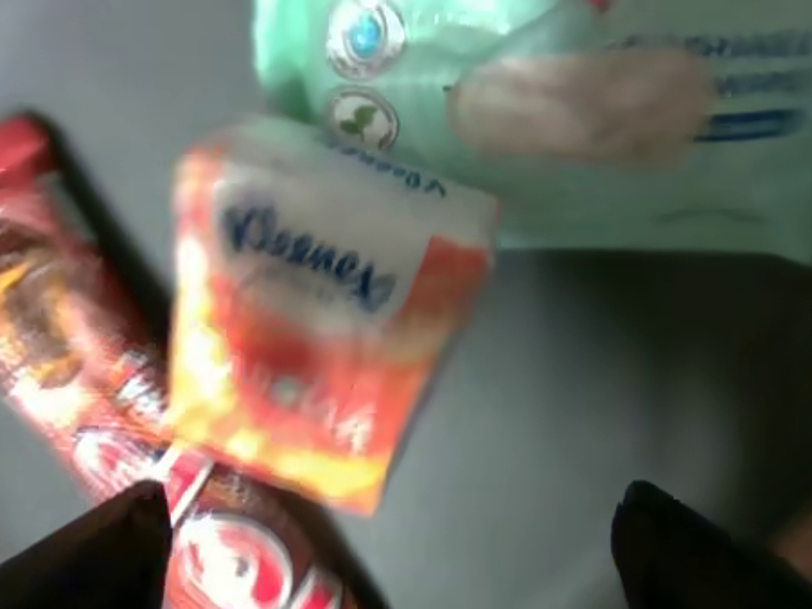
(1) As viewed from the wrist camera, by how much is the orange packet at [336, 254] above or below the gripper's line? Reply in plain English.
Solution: The end-effector-frame vertical offset from the gripper line to the orange packet at [336, 254] comes out to 3.8cm up.
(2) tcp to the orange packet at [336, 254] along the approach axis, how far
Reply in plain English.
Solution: Moving straight along its axis, the tool tip reaches the level of the orange packet at [336, 254] after 1.7cm.
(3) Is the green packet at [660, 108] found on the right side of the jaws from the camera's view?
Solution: Yes
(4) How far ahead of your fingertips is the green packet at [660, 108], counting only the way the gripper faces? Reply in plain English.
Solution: In the gripper's forward direction, the gap from the tips to the green packet at [660, 108] measures 3.4cm.
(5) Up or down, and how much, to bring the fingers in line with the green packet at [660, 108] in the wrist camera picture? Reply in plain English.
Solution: In the wrist camera image, the vertical offset of the green packet at [660, 108] from the gripper's pointing line is 5.9cm up.
